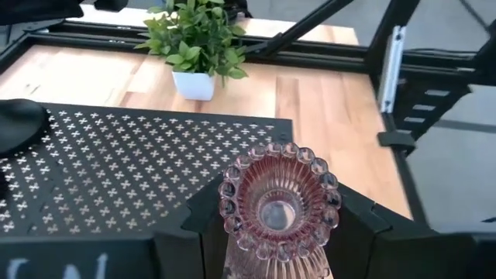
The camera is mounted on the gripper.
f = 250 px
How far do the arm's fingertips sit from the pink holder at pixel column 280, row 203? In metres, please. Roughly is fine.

Something like 0.02m.

